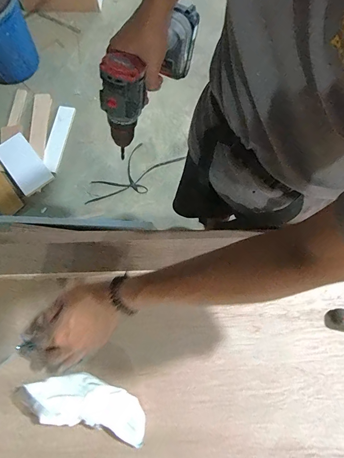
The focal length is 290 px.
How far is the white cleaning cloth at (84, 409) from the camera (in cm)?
44.5
